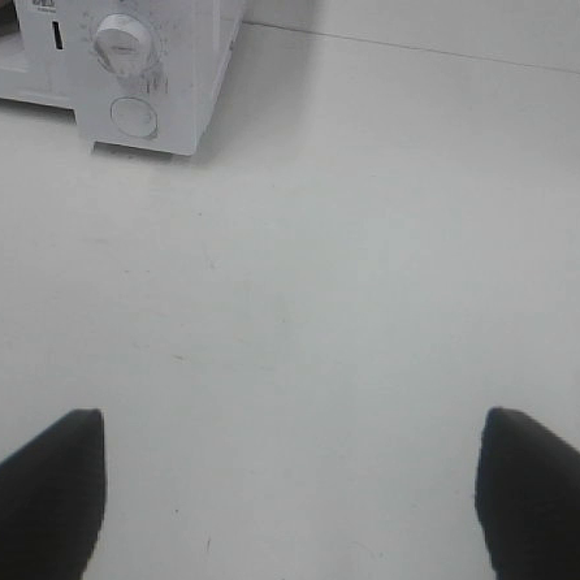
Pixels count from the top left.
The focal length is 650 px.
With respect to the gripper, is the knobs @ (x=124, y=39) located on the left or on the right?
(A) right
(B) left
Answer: (B)
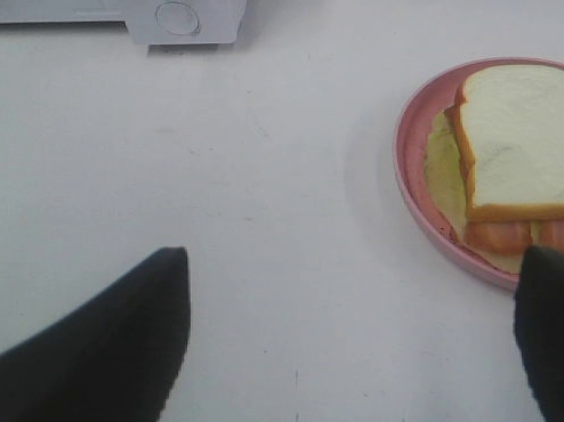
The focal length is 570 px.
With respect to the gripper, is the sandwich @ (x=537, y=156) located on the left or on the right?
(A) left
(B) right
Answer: (B)
